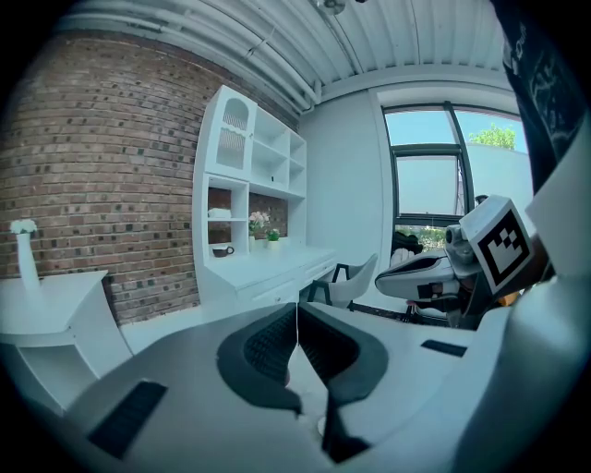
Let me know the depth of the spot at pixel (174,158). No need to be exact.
around 69 cm

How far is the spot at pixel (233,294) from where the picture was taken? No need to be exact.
around 48 cm

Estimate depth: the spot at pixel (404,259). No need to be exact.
around 122 cm

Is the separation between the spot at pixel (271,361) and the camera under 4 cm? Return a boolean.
false

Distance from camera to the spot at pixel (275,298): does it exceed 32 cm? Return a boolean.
true

